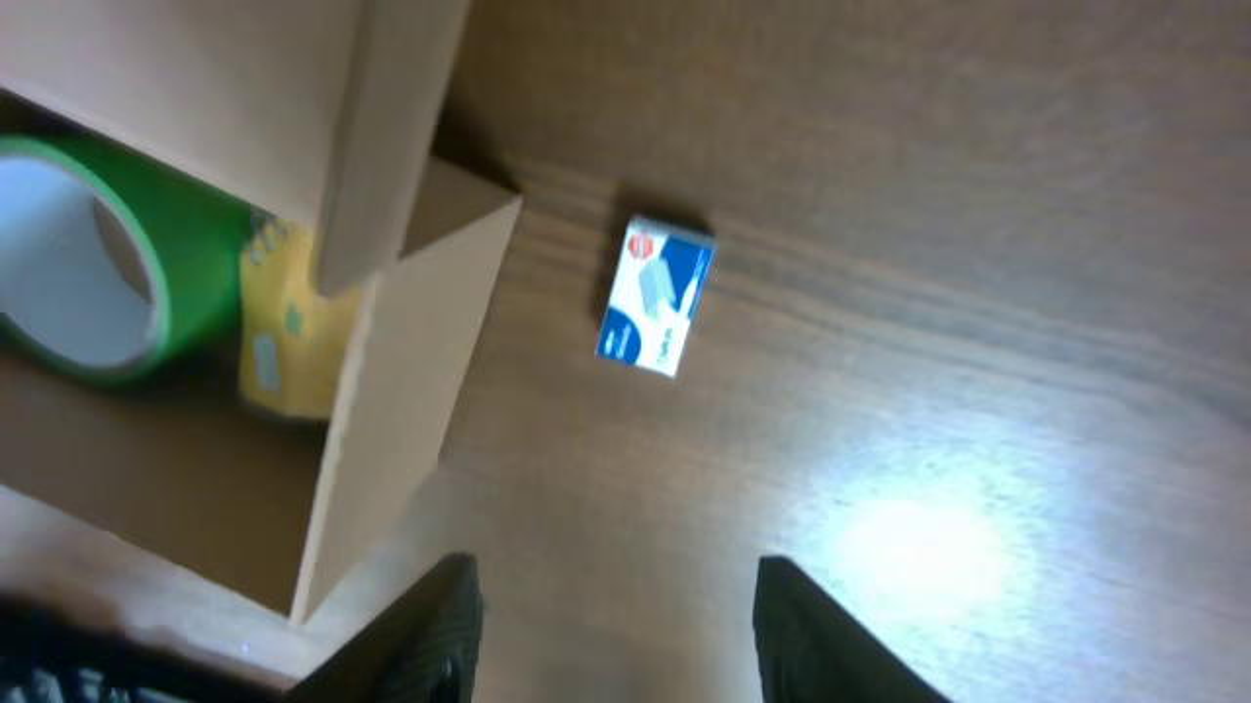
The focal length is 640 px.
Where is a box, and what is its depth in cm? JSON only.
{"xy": [667, 252], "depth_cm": 21.9}
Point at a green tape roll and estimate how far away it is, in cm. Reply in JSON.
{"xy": [106, 319], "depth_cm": 26.4}
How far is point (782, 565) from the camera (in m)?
0.087
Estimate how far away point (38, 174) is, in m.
0.238
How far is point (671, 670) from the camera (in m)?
0.318
